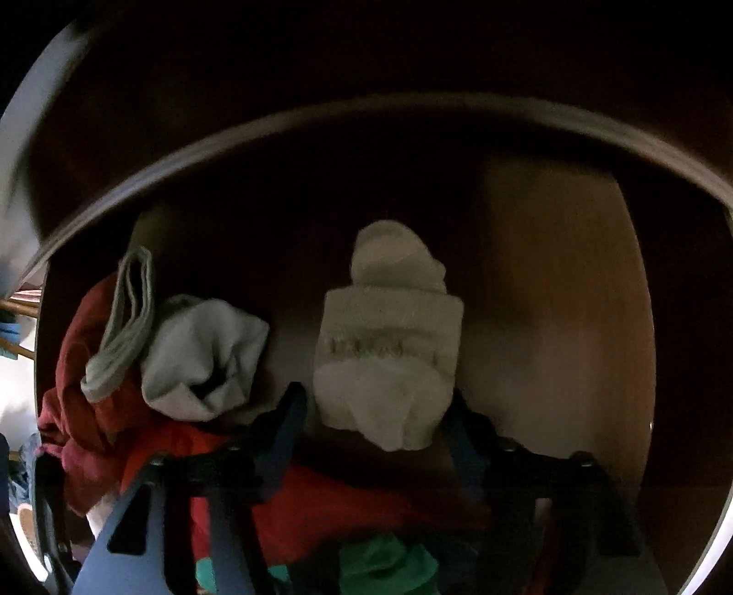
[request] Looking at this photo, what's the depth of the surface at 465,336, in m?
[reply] approx. 0.128 meters
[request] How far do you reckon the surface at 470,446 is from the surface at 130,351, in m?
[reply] approx. 0.146 meters
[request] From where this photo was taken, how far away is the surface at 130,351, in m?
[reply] approx. 0.093 meters
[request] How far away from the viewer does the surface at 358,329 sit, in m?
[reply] approx. 0.107 meters
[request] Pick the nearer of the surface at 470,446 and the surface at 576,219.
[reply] the surface at 470,446
